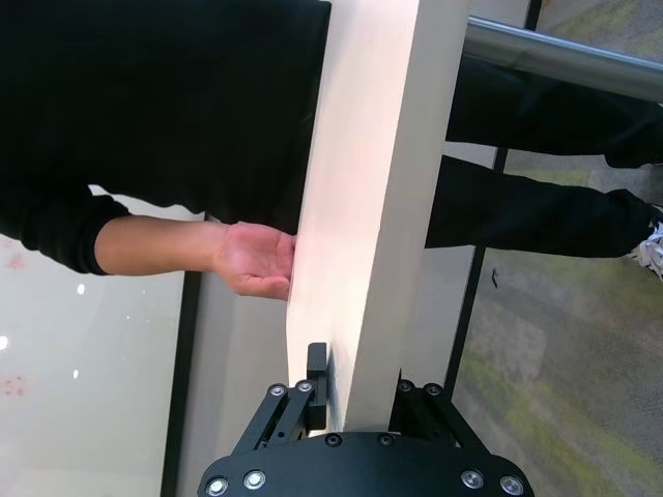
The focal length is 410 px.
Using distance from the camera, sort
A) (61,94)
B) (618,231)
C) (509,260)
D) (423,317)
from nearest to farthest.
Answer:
(61,94) → (618,231) → (509,260) → (423,317)

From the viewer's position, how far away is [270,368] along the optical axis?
4.865 ft

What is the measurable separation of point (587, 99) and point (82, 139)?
2.693 ft

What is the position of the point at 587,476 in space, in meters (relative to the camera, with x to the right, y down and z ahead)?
(0.619, 0.531, 0.954)

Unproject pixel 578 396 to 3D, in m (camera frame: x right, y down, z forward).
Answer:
(0.632, 0.359, 1.010)

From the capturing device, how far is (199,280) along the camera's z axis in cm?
136.5

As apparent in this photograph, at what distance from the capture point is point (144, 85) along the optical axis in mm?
506

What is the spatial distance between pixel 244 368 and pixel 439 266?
80.7cm

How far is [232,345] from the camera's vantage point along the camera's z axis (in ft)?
4.722

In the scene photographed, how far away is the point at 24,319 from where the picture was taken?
1.294 meters

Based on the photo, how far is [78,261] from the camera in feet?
1.828

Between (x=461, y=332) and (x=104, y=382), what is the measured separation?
51.42 inches

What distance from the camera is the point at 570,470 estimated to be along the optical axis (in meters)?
1.003

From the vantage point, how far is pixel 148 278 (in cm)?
134.2

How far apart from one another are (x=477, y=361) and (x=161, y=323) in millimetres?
1124

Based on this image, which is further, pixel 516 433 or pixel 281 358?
pixel 281 358

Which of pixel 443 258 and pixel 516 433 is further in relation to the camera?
pixel 443 258
